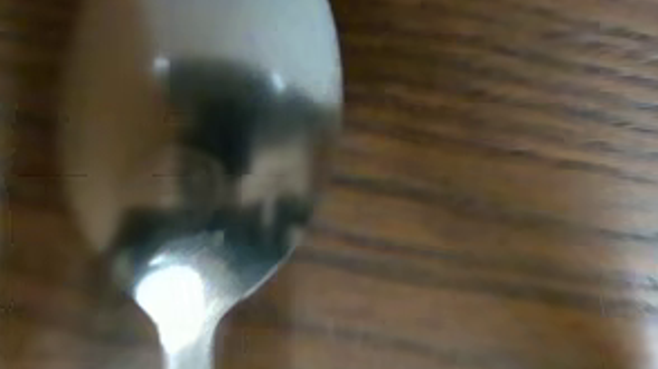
- the point at <336, 191> depth from viewpoint: 8.6 cm
- depth at the point at <368, 81>: 8.1 cm
- the point at <536, 231> depth value: 8.8 cm
- the point at <336, 191> to the point at <334, 10> dist: 2.1 cm
- camera-to-point at <334, 10> distance: 7.8 cm
- lens-to-point at <45, 54> distance: 8.0 cm
- depth of the point at <419, 157>: 8.5 cm
- real distance the point at <45, 54> to the point at <332, 186>: 3.5 cm
